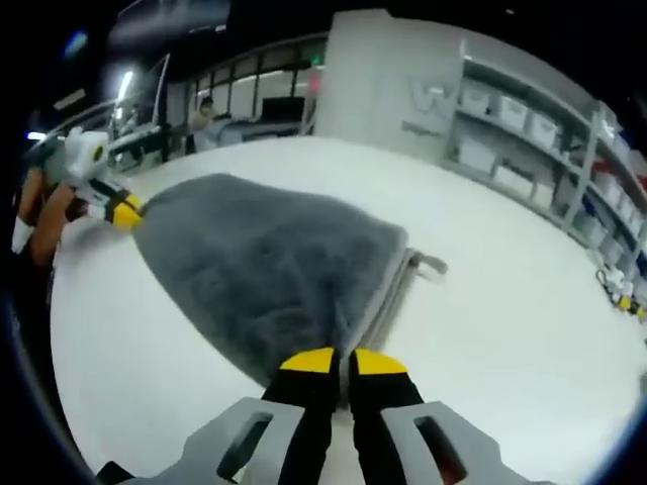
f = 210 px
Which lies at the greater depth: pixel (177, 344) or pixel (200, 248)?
Pixel (200, 248)

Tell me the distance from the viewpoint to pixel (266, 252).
About 17.0 cm

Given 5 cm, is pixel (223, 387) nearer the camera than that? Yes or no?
No

